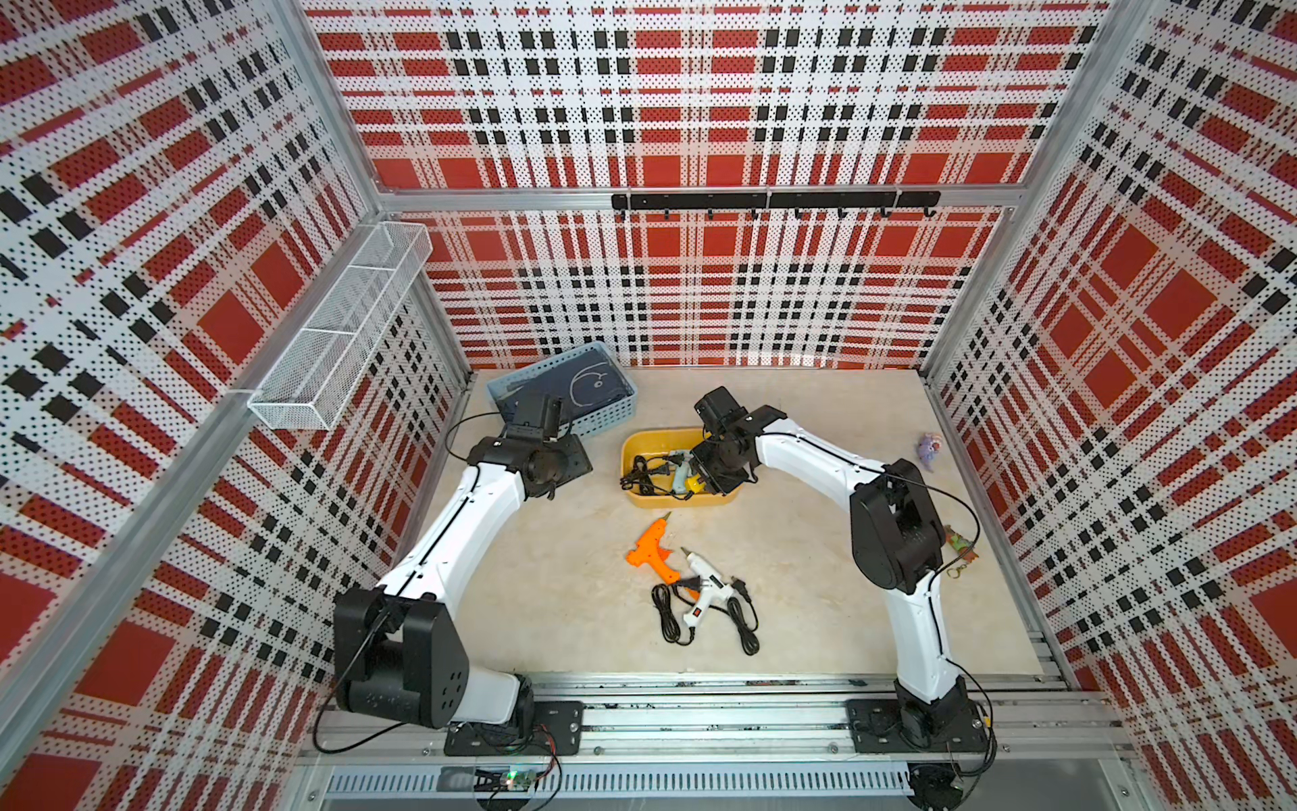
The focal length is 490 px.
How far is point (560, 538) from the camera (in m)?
0.952
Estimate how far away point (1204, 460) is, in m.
0.630
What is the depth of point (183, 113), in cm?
57.4
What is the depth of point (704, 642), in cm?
83.3
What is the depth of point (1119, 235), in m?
0.747
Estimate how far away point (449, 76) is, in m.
0.775
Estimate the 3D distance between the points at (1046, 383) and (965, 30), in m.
0.590
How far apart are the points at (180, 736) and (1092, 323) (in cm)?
135.7
